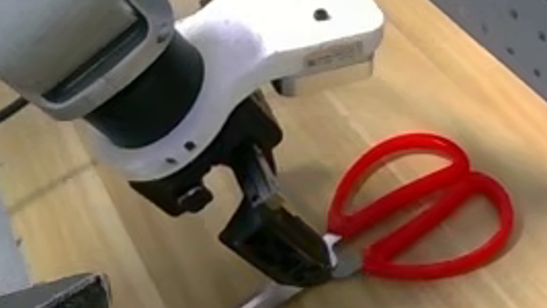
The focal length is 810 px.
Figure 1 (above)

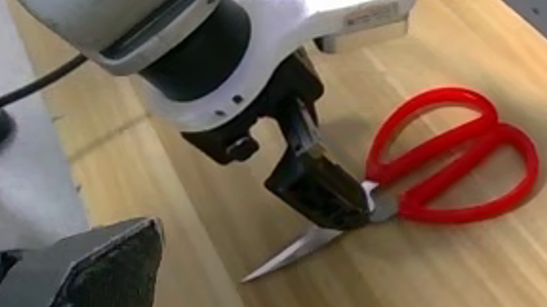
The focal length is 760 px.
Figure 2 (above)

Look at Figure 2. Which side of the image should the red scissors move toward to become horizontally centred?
Left.

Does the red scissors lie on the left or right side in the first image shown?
Right.

